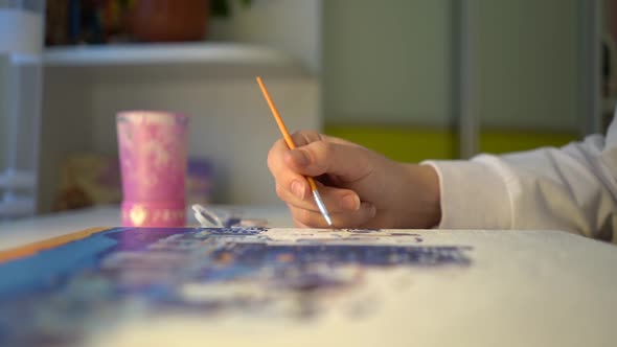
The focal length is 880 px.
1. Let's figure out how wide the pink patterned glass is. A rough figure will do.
6 cm.
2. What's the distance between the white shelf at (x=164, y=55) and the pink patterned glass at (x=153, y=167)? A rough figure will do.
59 cm.
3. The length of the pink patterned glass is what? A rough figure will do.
11 cm.
